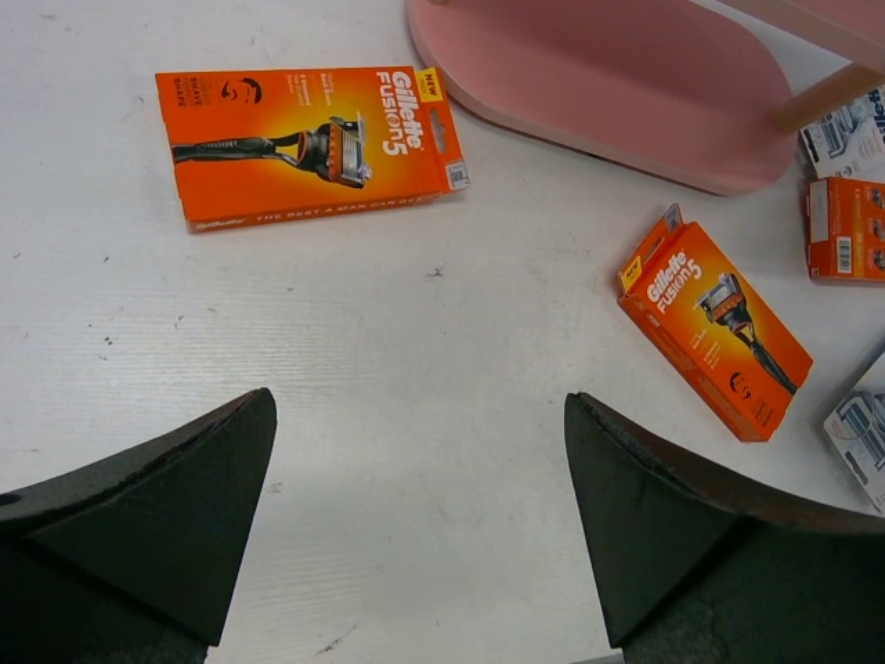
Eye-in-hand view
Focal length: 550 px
(1) real length of the orange Gillette pack at 686,296 (cm)? Reply in plain English.
Solution: Around 19.1cm, longest side.
